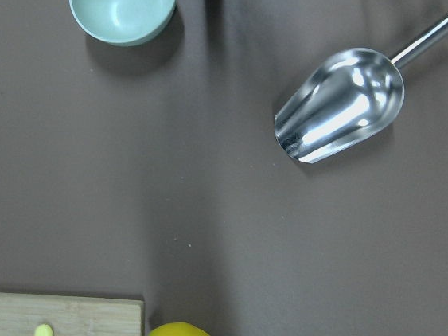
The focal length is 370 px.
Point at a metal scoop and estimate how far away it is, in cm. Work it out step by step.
Location: (351, 99)
Edges: (351, 49), (388, 124)
Apparent size = √((388 − 351)² + (124 − 49)²) = 84 px
Physical size ≈ 9.4 cm
Distance = focal length × physical size / apparent size = 370 × 9.4 / 84 = 41.4 cm
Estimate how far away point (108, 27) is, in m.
0.482
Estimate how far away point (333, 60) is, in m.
0.420
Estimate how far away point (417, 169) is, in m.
0.429
